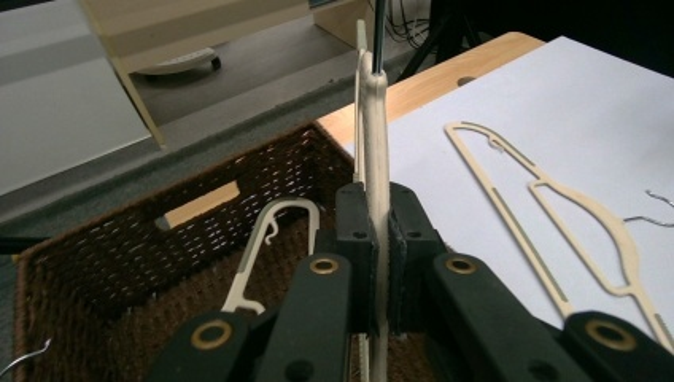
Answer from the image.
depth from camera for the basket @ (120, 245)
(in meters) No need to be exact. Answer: Roughly 0.29 m
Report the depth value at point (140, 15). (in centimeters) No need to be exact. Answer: Roughly 114 cm
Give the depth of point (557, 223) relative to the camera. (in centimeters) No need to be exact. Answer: Roughly 39 cm
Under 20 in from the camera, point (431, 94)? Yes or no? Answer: No
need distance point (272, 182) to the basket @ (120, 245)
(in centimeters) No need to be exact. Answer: Roughly 15 cm
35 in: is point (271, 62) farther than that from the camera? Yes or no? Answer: Yes
